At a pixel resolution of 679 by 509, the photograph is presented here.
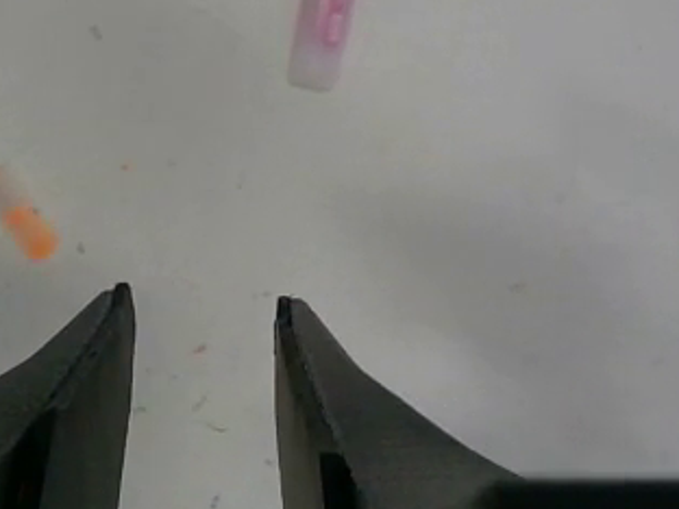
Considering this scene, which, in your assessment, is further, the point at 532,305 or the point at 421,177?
the point at 532,305

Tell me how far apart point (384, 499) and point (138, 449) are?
1.083 feet

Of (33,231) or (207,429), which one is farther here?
(207,429)

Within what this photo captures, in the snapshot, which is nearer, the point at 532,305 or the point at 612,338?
the point at 532,305

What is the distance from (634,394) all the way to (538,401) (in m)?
0.108

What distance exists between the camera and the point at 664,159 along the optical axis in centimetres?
60.1

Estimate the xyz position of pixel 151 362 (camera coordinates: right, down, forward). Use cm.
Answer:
(-8.3, 4.8, 37.3)

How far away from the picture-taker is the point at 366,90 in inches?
16.59

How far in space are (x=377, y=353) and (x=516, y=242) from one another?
117 mm

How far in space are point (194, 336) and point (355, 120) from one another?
0.132 m

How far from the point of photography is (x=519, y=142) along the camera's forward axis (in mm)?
502

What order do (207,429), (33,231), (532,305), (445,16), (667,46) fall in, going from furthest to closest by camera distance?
1. (667,46)
2. (532,305)
3. (445,16)
4. (207,429)
5. (33,231)

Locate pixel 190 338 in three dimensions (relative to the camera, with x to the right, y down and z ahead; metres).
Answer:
(-0.068, 0.038, 0.384)

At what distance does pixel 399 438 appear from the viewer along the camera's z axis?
0.089m

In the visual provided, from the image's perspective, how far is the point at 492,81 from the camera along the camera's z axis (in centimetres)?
47.8

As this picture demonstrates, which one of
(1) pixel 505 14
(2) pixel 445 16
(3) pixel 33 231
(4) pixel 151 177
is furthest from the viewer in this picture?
(1) pixel 505 14

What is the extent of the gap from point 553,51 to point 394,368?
20.6 cm

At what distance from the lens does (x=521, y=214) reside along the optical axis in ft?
1.692

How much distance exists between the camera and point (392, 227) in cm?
45.1

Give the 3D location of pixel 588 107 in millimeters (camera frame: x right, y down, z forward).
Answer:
(151, -90, 538)

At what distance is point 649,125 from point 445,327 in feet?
0.697

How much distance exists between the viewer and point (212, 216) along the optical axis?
37.8 centimetres

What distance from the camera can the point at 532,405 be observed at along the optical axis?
1.830 ft
